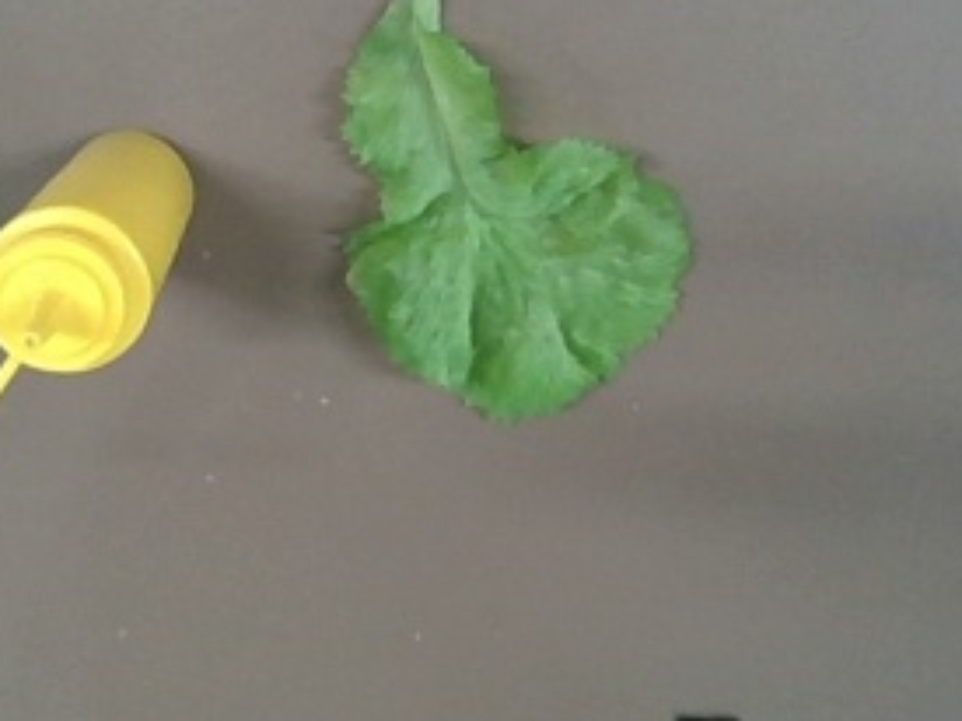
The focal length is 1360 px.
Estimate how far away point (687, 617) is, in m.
0.551
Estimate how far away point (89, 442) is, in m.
0.535
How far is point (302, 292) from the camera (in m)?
0.517
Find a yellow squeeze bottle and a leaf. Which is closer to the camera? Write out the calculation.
Yellow squeeze bottle: at (75, 267), depth ≈ 36.0 cm
Leaf: at (519, 267), depth ≈ 50.3 cm
Depths: 36.0 < 50.3
Answer: yellow squeeze bottle
